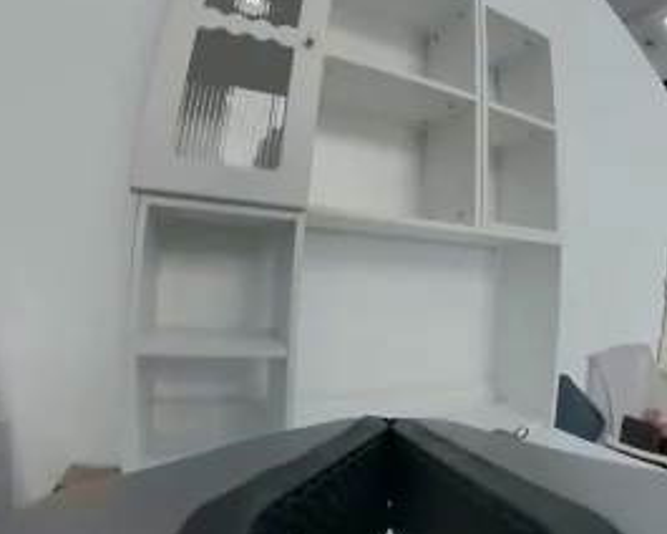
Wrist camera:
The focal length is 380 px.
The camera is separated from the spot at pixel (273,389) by 83.0 cm.
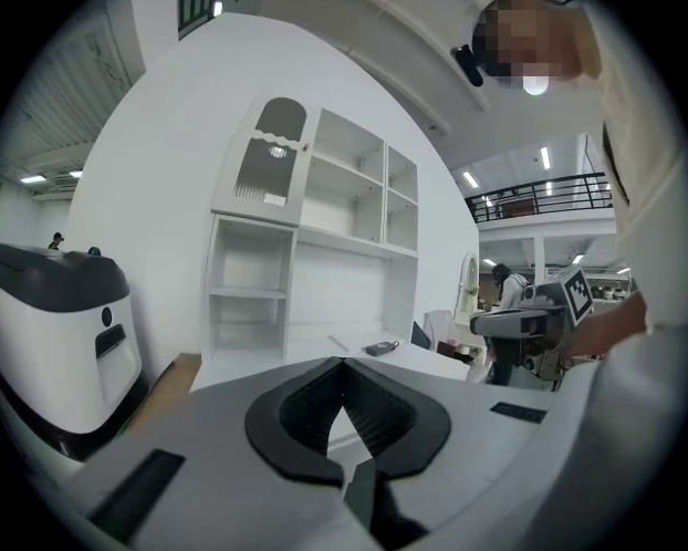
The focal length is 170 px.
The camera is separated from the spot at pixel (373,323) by 108.0 cm.
